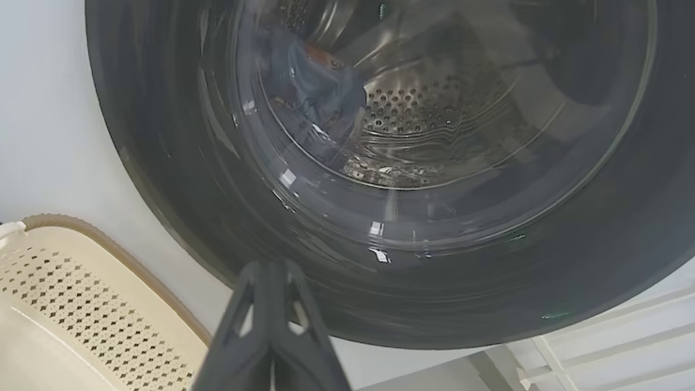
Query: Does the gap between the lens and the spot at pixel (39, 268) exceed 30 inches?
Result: No.
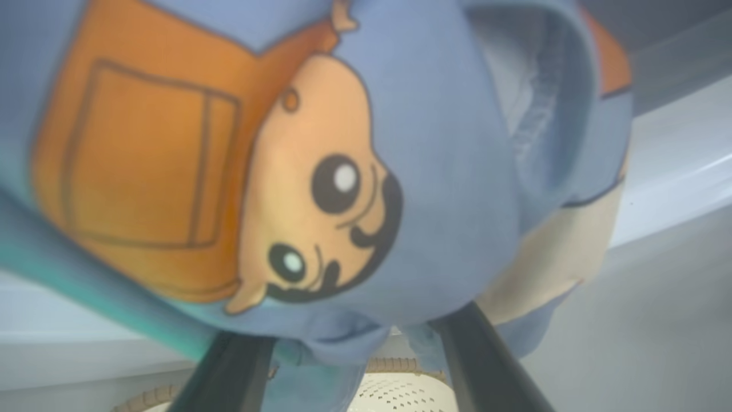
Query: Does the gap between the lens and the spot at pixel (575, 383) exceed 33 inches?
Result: No.
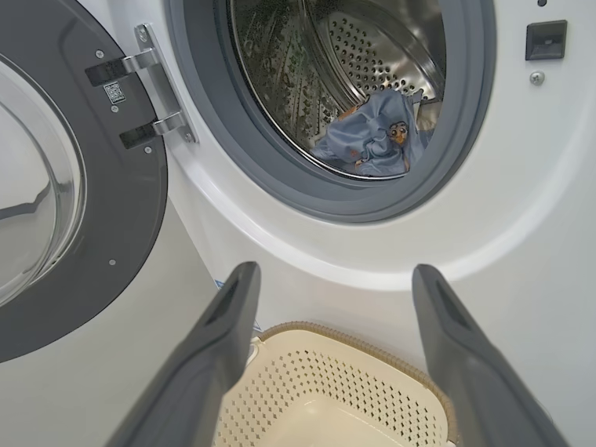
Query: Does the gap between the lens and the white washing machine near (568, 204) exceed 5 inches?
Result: Yes.
